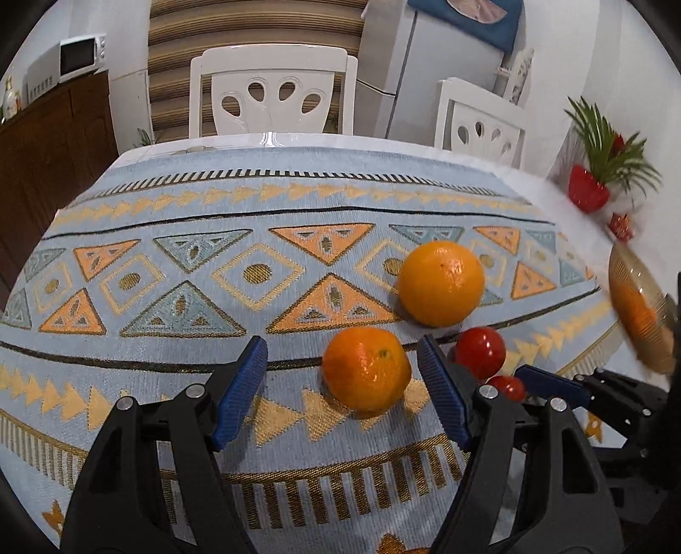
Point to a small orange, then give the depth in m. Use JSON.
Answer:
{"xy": [366, 369], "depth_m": 0.110}

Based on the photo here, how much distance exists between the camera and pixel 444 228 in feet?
0.79

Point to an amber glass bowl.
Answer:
(639, 307)

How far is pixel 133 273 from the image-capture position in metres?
0.15

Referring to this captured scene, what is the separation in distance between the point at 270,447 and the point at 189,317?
9.0 centimetres

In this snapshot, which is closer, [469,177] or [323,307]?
[323,307]

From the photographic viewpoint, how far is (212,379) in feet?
0.27

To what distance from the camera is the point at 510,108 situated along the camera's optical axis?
514mm

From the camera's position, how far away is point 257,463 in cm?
9.6

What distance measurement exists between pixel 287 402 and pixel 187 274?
0.11 metres

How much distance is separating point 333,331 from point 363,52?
145.3cm

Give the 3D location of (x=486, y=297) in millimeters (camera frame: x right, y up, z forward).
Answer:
(120, -20, 192)

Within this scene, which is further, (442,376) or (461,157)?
(461,157)

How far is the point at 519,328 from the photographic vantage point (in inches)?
6.94

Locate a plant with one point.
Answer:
(590, 194)

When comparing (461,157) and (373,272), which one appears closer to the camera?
(373,272)

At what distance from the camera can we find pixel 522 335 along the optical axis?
6.76 inches

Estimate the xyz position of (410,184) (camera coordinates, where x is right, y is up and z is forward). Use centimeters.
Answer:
(8.2, 10.3, 28.8)

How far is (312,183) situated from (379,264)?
0.11 m

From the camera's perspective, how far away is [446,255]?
148mm
